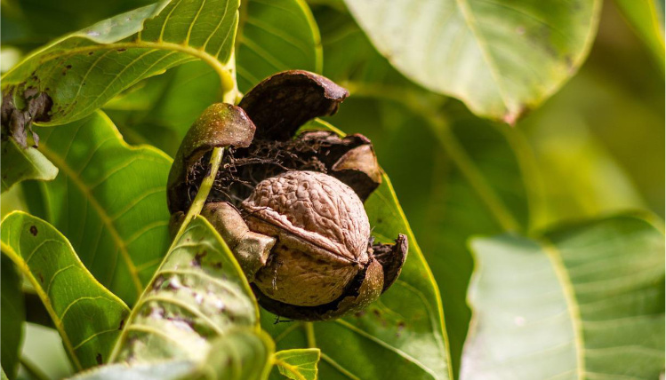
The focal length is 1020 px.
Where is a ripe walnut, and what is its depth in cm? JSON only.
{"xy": [291, 199], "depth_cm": 26.8}
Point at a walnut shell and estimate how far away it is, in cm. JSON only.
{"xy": [308, 235], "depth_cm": 26.2}
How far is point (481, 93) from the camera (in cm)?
34.8
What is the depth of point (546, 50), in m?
0.358
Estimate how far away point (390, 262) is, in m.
0.278
